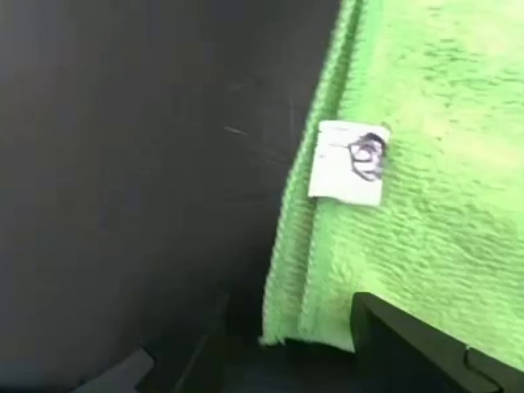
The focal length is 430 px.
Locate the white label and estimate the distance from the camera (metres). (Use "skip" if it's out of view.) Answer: (350, 161), 0.121 m
